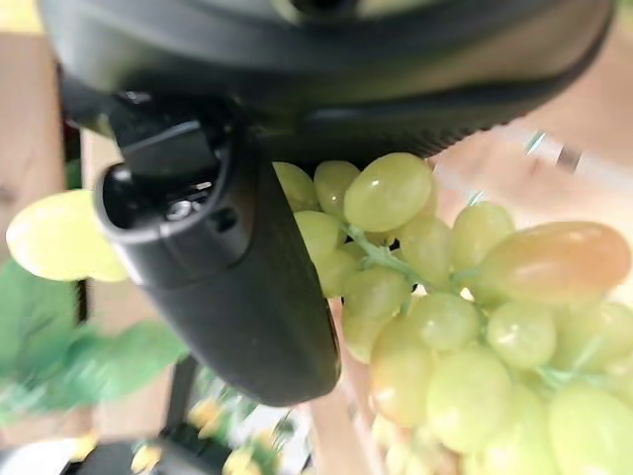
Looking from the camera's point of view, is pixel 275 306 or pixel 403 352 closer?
pixel 275 306

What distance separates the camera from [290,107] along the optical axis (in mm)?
51

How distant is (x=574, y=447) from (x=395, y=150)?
88 millimetres

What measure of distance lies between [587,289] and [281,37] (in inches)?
3.66

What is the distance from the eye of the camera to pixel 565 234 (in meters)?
0.079

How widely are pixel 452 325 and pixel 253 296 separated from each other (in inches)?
2.40

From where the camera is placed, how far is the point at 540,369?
0.083m

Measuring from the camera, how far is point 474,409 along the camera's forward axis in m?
0.079

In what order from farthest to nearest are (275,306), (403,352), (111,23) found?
1. (403,352)
2. (275,306)
3. (111,23)

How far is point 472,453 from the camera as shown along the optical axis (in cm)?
8.5

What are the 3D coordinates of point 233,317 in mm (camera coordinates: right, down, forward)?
(-17, 15, 62)

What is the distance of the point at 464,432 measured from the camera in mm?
79

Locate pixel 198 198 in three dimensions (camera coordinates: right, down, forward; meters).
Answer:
(-0.021, -0.009, 0.055)

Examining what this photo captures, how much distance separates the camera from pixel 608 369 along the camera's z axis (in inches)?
3.11

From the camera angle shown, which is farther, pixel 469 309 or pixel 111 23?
pixel 469 309

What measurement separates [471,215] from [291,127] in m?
0.064

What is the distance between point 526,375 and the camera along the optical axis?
3.30 inches
